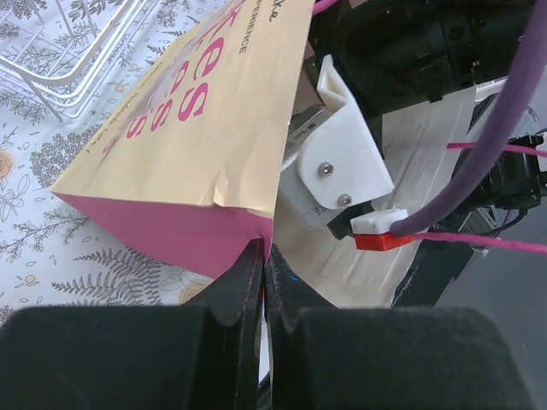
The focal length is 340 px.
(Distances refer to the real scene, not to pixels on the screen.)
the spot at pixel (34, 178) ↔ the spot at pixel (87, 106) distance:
9.5 cm
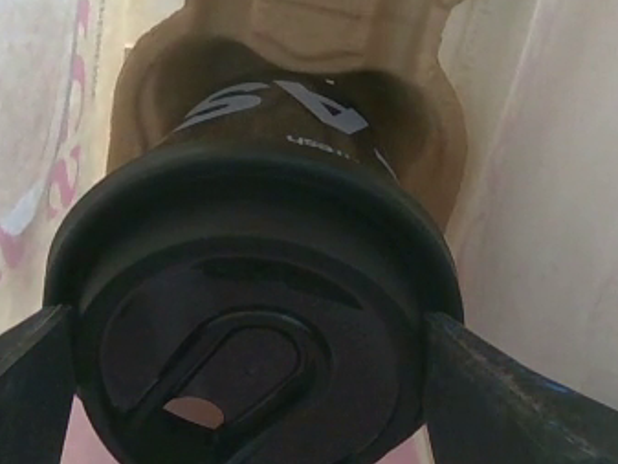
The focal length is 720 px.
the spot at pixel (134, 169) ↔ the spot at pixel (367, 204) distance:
4.4 cm
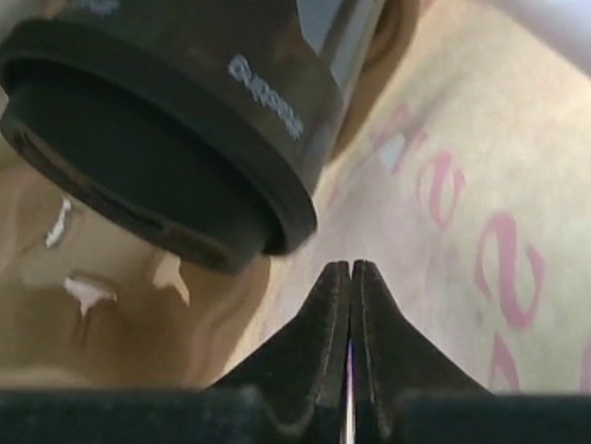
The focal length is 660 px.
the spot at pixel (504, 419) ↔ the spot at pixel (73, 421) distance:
2.2 cm
